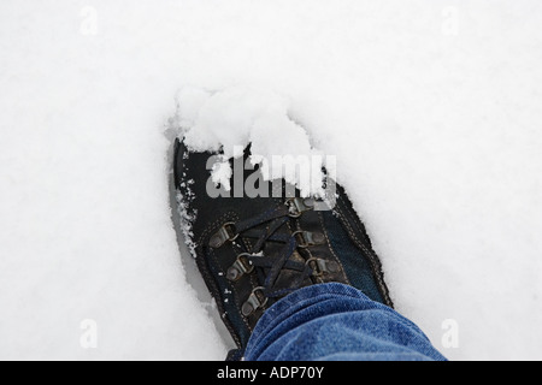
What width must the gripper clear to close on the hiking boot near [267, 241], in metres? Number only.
0.098
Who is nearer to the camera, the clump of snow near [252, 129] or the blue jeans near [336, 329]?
blue jeans
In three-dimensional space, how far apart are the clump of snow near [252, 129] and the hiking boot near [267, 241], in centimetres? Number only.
6.8
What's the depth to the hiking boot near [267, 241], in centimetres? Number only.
36.1
